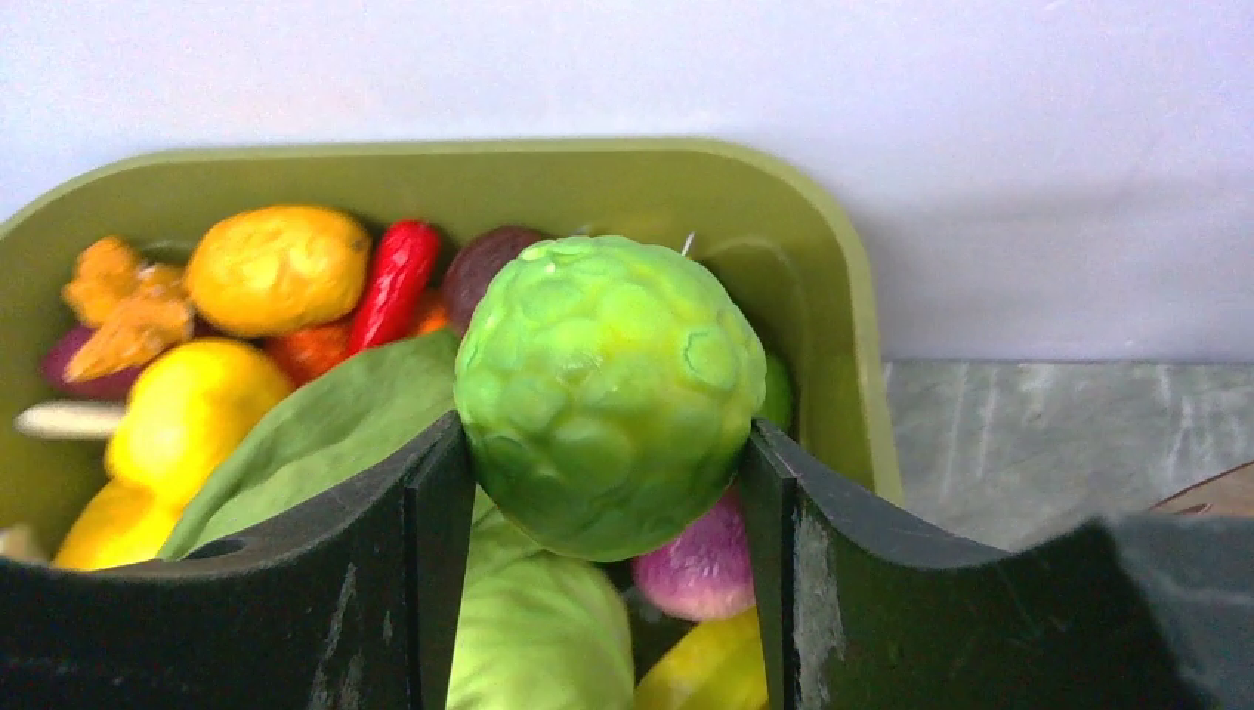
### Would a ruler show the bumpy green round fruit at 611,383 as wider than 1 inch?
Yes

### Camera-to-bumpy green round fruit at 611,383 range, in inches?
4.6 inches

